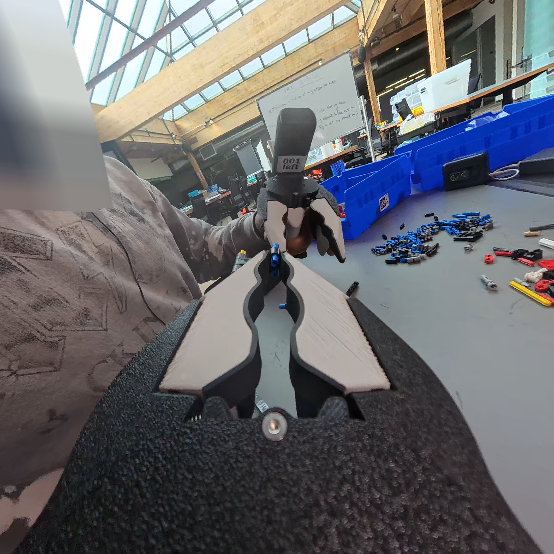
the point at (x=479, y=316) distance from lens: 21.7cm
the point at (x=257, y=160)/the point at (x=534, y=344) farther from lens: The point at (x=257, y=160)
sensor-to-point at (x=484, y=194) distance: 43.8cm
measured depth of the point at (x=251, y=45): 419.8cm
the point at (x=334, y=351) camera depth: 7.4cm
